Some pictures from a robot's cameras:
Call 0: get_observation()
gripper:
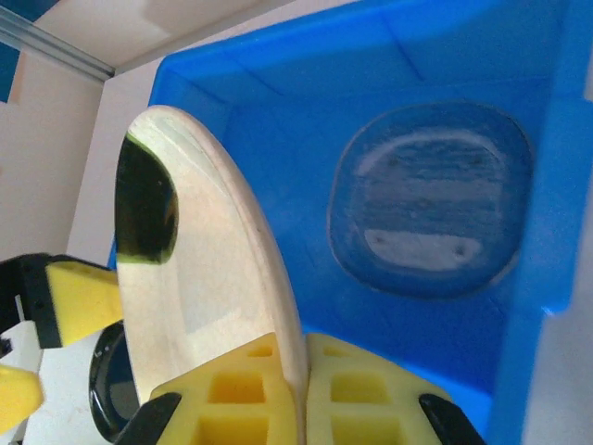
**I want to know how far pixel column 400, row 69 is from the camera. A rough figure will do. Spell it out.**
Twenty-eight centimetres

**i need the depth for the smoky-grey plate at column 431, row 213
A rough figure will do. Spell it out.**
Twenty-six centimetres

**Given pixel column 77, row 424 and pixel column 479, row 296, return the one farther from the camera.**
Pixel column 77, row 424

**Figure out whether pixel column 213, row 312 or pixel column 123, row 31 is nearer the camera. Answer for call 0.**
Pixel column 213, row 312

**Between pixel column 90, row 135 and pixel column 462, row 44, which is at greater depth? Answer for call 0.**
Pixel column 90, row 135

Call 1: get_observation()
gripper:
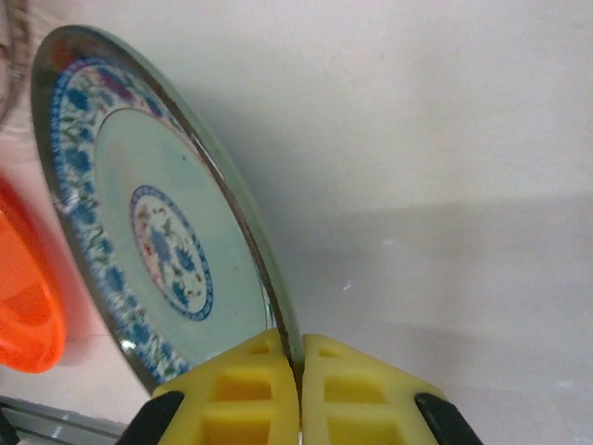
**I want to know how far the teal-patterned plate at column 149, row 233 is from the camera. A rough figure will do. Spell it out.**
Fourteen centimetres

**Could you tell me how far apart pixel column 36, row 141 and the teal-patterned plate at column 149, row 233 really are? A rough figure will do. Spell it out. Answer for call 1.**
Six centimetres

